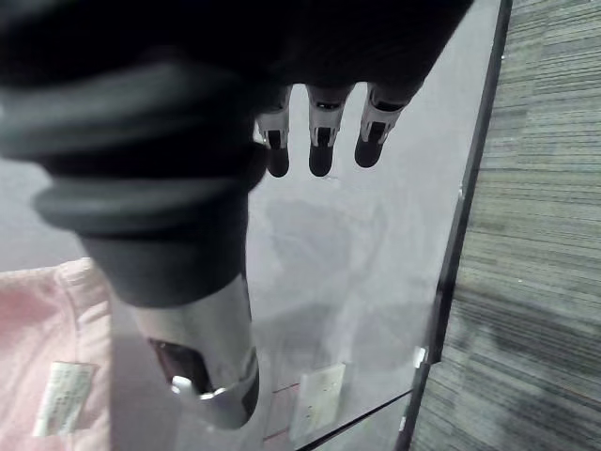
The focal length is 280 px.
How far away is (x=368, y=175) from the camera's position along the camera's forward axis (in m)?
0.377

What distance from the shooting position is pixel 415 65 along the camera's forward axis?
0.062 meters

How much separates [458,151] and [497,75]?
22.6 cm

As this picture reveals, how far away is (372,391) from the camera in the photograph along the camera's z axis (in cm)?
45.9

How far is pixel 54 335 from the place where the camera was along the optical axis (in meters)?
0.173

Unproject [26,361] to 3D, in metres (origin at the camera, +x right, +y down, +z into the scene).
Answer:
(-0.157, 0.074, 0.165)

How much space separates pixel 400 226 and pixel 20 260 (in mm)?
438

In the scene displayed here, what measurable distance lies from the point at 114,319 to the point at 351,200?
10.93 inches

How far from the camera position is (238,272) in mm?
73

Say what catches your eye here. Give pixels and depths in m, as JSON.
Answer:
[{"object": "towel", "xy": [42, 356], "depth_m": 0.170}]

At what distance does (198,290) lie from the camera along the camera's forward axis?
6.5 cm

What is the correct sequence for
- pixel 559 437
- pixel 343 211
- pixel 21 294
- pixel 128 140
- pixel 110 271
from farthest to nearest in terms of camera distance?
1. pixel 559 437
2. pixel 343 211
3. pixel 21 294
4. pixel 110 271
5. pixel 128 140

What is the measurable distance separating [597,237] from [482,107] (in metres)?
0.338

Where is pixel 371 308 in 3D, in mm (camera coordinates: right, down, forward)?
(119, 109, 424)

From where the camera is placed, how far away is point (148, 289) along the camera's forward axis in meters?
0.063

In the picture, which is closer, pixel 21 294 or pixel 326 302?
pixel 21 294

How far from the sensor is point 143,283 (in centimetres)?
6.2

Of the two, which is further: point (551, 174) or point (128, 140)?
point (551, 174)
